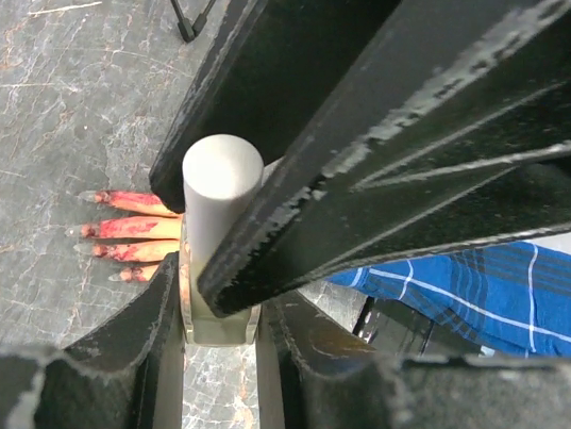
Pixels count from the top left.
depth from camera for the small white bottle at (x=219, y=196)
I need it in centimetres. 8.2 cm
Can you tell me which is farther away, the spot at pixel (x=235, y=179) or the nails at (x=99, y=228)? The nails at (x=99, y=228)
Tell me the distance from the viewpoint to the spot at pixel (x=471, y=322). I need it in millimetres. 411 mm
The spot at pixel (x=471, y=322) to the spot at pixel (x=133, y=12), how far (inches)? 16.8 in
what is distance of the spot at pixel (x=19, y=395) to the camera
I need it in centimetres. 3.1 cm
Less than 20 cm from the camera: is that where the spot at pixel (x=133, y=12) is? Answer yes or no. No
